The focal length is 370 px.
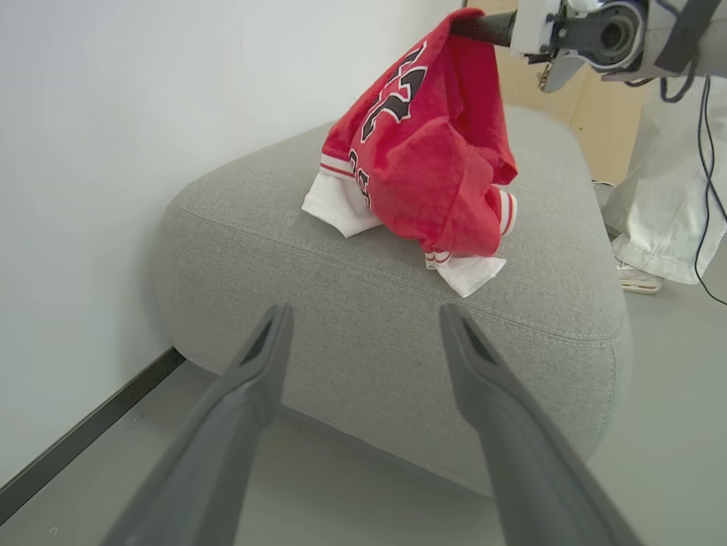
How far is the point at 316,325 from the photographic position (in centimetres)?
37.7

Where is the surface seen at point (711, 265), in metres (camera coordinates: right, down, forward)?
(1.191, -0.026, 1.188)

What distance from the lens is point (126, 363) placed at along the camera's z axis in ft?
1.781

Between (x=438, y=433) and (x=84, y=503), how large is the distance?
0.455 metres

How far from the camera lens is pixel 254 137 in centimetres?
61.6

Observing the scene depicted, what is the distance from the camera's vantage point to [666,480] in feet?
1.827

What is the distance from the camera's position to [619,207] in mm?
1002

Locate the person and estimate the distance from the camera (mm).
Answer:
(677,174), 827 mm

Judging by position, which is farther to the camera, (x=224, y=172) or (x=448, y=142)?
(x=224, y=172)

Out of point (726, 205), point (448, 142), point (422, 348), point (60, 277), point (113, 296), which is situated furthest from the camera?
point (726, 205)

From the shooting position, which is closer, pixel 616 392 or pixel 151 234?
pixel 616 392

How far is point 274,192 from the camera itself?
42.2 centimetres

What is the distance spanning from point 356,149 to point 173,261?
259 millimetres

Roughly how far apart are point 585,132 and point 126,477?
8.045 feet

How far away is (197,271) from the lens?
41.9cm

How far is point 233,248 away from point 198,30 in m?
0.291

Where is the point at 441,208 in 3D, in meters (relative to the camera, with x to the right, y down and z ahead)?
(0.060, -0.049, 0.280)

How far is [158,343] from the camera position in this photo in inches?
23.20
